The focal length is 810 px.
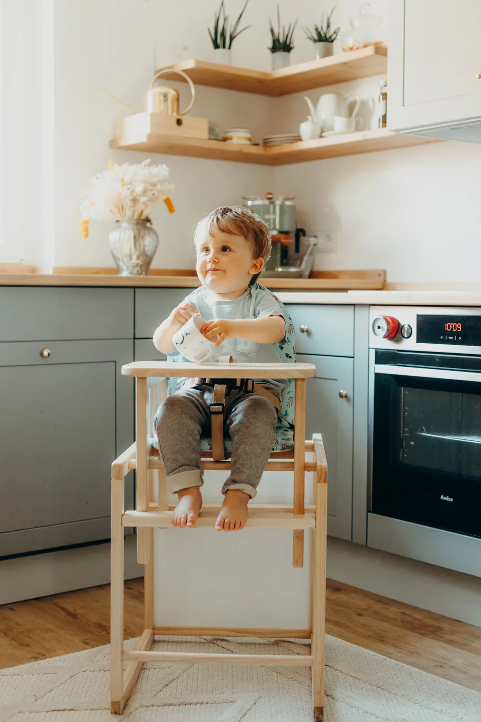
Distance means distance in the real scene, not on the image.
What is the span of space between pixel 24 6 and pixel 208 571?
82.9 inches

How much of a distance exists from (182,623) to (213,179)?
1.92m

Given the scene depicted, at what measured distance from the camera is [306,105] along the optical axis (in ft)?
11.1

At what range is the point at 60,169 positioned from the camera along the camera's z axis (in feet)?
9.50

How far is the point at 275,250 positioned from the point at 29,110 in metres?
1.04

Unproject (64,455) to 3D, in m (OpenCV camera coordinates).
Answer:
(-0.53, 0.28, 2.41)

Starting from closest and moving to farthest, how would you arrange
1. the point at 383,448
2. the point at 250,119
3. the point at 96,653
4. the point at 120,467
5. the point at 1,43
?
the point at 120,467 < the point at 96,653 < the point at 383,448 < the point at 1,43 < the point at 250,119

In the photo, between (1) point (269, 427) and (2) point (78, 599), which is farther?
(2) point (78, 599)

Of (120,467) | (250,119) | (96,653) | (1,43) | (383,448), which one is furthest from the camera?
(250,119)

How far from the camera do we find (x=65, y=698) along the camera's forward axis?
69.5 inches

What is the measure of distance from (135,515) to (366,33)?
2086 millimetres

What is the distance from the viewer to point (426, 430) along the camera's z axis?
2.27 m

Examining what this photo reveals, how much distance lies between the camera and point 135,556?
103 inches

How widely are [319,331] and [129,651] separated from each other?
1.19 meters

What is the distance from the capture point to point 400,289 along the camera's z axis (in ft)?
9.82

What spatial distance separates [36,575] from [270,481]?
36.0 inches

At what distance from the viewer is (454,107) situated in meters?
2.34

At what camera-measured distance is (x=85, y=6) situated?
2.92 meters

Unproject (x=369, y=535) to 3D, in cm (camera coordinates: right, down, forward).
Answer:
(39, 52, 241)

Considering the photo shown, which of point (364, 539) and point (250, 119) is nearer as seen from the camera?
point (364, 539)

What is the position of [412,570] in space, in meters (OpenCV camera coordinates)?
(0.51, 0.62, 2.40)

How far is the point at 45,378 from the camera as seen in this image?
236cm

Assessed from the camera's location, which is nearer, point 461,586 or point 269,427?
point 269,427
